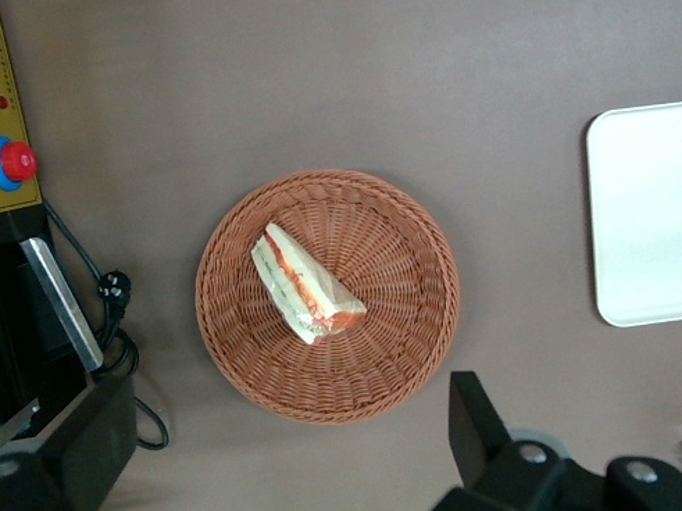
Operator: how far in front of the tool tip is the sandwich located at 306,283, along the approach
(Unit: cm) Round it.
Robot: 37
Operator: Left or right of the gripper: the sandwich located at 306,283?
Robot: left
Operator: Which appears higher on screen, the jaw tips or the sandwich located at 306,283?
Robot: the sandwich located at 306,283
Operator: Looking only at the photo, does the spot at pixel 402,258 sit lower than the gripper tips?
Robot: no
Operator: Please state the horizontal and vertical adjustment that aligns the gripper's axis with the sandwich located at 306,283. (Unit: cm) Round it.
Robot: left by 4 and down by 10
